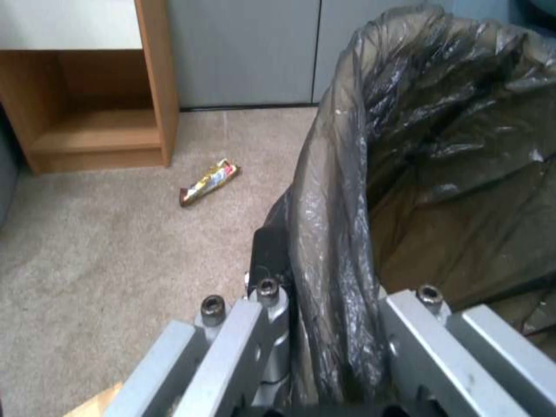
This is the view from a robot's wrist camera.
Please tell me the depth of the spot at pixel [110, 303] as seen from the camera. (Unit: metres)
Maybe 0.605 m.

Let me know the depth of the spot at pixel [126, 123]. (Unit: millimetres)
937 mm from the camera.

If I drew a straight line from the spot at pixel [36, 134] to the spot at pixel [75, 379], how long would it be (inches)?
Estimated: 25.4 in.

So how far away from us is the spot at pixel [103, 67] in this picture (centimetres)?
Maybe 101.6 cm.

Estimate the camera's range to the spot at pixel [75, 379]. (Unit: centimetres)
The spot at pixel [75, 379] sits about 50.0 cm away.

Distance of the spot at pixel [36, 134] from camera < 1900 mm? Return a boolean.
true

